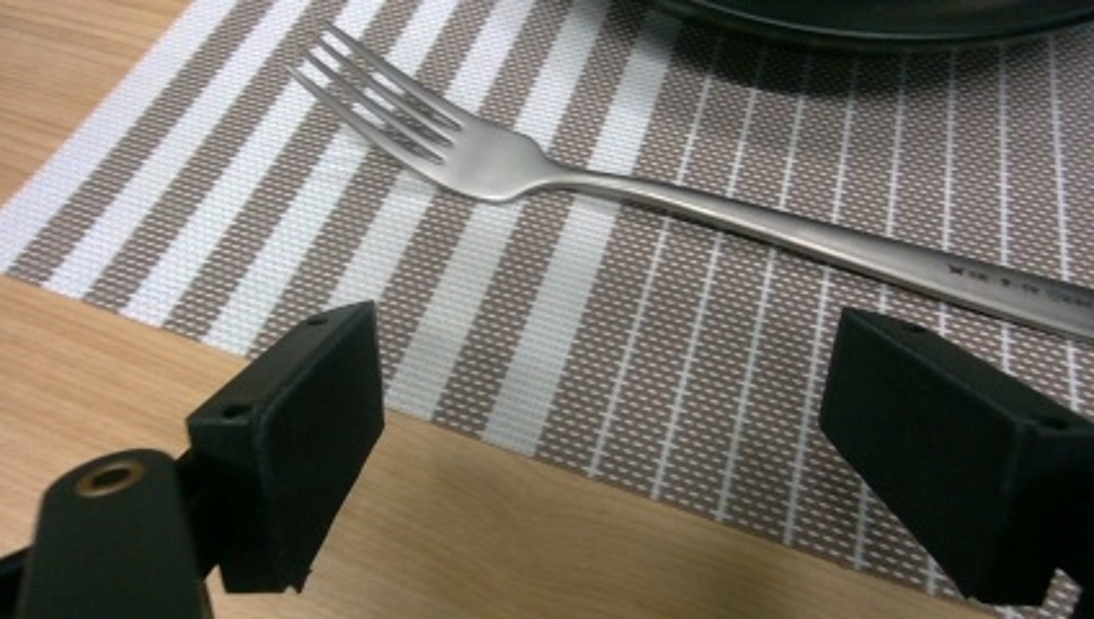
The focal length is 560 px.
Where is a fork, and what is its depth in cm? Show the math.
Pixel: (620, 186)
Endpoints: (292, 73), (981, 313)
Span in pixels = √((981 − 292)² + (313 − 73)²) = 730 px
Actual span ≈ 18.8 cm
Distance = focal length × actual span / span in pixels = 560 × 18.8 / 730 = 14.4 cm
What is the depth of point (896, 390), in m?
0.08
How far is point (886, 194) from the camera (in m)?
0.14
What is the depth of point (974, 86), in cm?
15.2
